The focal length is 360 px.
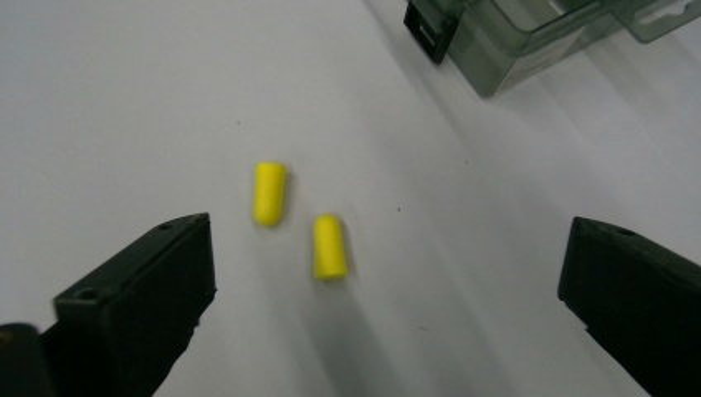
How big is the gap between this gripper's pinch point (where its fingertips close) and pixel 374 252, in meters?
0.03

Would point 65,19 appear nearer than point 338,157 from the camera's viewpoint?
No

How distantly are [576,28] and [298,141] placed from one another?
0.378ft

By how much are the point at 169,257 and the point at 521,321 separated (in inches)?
4.82

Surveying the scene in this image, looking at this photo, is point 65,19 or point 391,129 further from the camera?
point 65,19

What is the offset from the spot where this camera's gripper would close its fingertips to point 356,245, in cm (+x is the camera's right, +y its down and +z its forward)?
(-0.6, 1.2, 3.0)

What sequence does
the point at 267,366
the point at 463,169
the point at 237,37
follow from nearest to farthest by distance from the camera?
the point at 267,366 < the point at 463,169 < the point at 237,37

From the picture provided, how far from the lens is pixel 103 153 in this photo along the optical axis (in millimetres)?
157

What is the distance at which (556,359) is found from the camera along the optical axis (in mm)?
128

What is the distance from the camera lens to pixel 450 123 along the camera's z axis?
0.516ft

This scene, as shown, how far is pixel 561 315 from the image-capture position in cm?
13.3

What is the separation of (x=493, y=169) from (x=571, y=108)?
0.05 m

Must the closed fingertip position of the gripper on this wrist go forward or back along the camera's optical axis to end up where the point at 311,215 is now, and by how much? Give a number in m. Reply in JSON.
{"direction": "forward", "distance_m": 0.034}

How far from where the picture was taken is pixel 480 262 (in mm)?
139

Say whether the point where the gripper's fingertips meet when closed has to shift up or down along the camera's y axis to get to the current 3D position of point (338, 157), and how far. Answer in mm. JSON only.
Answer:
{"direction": "up", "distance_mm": 24}

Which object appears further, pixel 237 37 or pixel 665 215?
pixel 237 37

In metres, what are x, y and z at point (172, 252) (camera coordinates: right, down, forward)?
(-0.034, 0.010, 0.069)

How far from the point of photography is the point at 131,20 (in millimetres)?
178

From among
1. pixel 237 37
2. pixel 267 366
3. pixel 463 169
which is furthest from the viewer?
pixel 237 37

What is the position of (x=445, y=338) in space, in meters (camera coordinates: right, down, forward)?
(0.035, 0.051, 0.132)

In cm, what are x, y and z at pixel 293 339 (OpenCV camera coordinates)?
(-2.1, 5.2, 13.3)

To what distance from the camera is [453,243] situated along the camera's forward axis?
0.465 ft

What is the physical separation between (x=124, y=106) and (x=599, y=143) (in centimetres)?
21.1

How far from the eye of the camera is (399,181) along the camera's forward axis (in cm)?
15.0

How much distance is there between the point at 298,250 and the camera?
0.14 meters

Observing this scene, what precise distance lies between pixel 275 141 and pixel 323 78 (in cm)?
3.8
